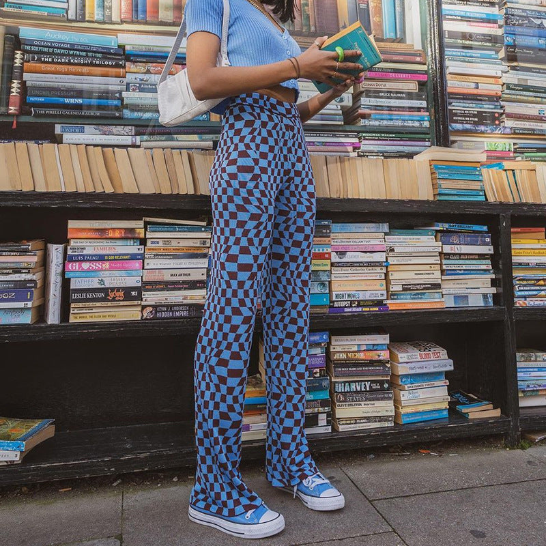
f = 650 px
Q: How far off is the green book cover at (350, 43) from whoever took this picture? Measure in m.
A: Approximately 1.526 m.
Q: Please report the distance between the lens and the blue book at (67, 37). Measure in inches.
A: Estimated at 83.6 in.
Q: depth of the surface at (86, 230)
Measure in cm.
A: Somewhere near 174.0 cm.
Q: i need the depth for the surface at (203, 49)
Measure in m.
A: That's 1.456 m.
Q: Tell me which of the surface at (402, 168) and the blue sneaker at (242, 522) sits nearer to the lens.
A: The blue sneaker at (242, 522) is the nearer one.
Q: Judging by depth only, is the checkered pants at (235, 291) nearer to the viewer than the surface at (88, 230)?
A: yes
